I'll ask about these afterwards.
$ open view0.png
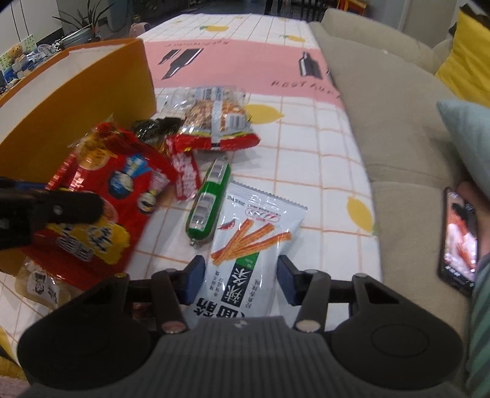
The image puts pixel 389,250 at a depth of two hundred three millimetres.
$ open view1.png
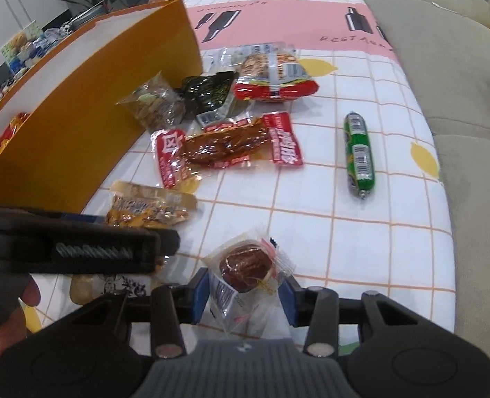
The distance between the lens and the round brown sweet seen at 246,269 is one hundred thirty-five millimetres.
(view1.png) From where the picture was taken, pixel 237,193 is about two hundred eighteen millimetres away.
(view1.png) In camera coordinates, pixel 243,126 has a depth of two hundred thirty-eight millimetres.
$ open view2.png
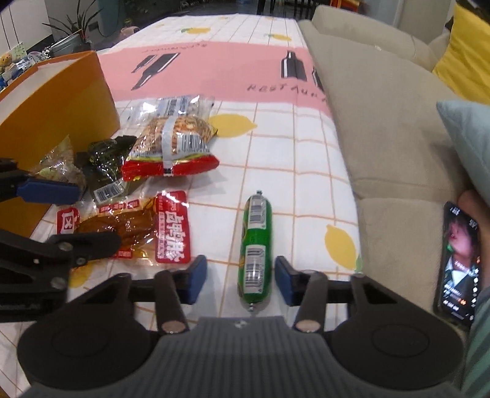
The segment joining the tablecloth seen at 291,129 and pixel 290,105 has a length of fifty-one millimetres.
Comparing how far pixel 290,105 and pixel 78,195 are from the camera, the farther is pixel 290,105.
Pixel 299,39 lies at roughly four hundred seventy-five millimetres from the camera.
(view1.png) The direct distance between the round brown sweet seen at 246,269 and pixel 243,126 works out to one hundred forty-eight millimetres.
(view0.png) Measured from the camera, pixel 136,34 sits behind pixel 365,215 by one thousand two hundred nineteen millimetres.
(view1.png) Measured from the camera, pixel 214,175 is two hundred thirty millimetres away.
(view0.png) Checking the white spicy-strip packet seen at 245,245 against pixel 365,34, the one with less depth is the white spicy-strip packet seen at 245,245.
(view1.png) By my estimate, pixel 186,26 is two hundred fifty-nine millimetres from the camera.
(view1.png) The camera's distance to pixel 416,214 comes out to one hundred eighty-one millimetres.
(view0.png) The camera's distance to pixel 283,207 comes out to one hundred fifty-one millimetres.
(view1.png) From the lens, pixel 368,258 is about one hundred seventy-three millimetres away.
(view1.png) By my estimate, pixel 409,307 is one hundred forty-nine millimetres from the camera.
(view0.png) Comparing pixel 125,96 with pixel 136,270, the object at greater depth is pixel 125,96.
